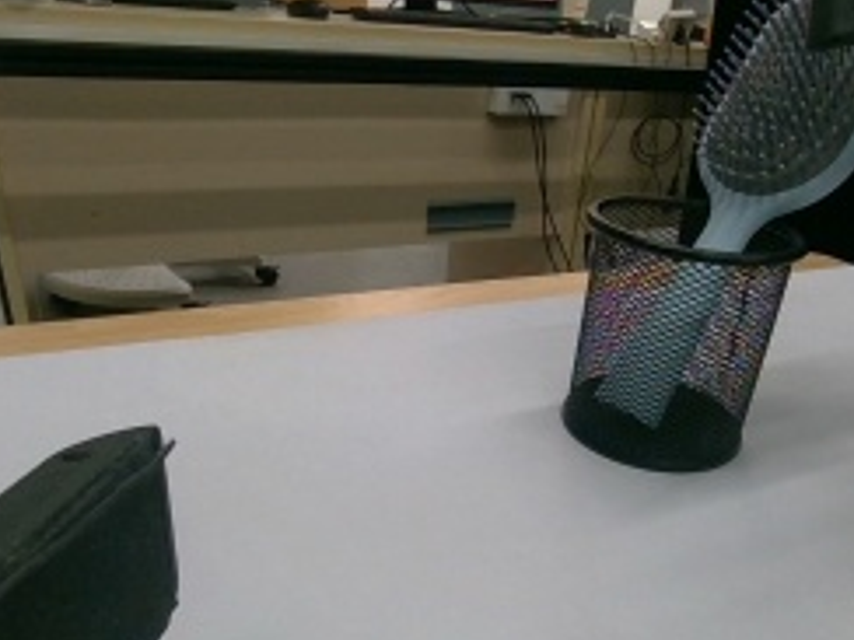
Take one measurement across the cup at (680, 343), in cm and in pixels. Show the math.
Real size ≈ 12.5 cm
Edge pixels: (662, 471), (700, 204)
Size in pixels = √((700 − 662)² + (471 − 204)²) = 270 px
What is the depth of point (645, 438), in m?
0.325
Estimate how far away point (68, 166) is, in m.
1.262
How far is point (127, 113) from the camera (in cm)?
126.3
